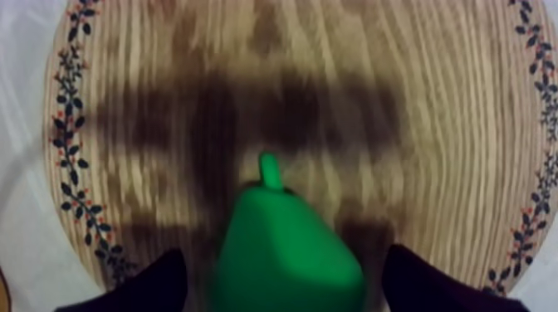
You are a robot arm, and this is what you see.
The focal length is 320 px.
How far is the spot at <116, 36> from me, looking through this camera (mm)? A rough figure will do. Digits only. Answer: 154
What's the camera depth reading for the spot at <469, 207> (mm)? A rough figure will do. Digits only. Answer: 154
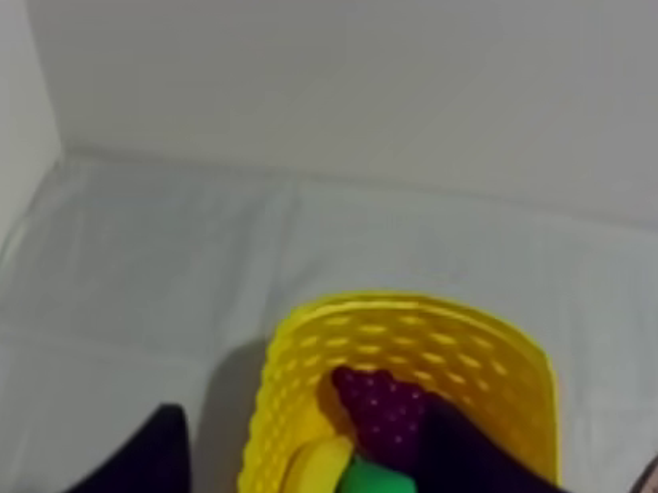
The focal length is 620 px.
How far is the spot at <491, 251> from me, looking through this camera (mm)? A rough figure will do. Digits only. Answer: 592
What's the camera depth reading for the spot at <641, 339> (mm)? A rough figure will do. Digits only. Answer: 536
